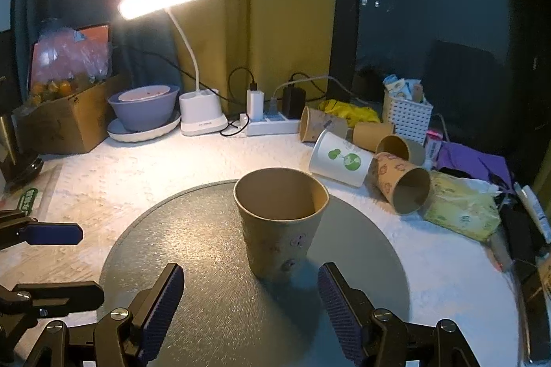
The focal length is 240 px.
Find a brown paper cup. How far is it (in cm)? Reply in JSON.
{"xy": [281, 204], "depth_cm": 21.9}
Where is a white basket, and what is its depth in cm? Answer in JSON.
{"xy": [410, 117], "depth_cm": 39.0}
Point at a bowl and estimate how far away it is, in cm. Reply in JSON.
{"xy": [150, 114], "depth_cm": 44.1}
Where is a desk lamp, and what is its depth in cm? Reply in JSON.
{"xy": [200, 107], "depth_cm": 49.0}
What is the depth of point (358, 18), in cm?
40.2
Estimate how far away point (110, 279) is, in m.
0.206
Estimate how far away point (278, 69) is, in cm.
46.6
